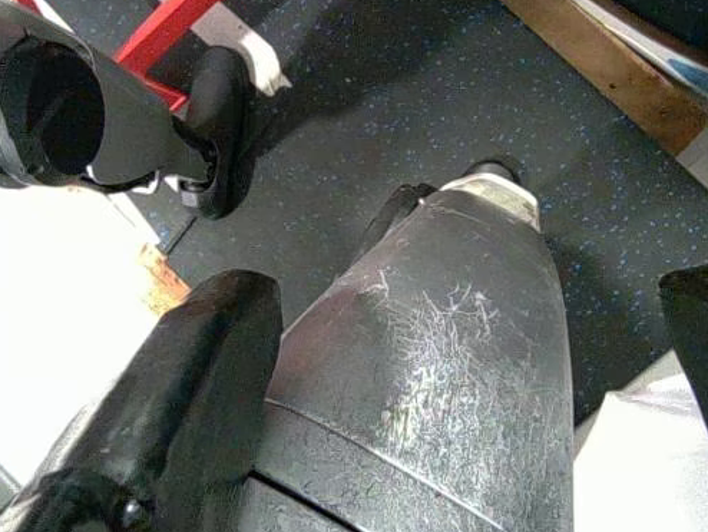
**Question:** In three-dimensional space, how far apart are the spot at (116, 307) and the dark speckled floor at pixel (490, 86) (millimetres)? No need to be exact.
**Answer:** 594 mm

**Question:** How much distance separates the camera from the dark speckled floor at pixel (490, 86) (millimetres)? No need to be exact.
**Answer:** 579 mm

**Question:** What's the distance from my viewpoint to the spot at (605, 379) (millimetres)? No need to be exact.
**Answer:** 623 mm

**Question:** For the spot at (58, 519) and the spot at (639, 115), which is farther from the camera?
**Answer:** The spot at (639, 115)

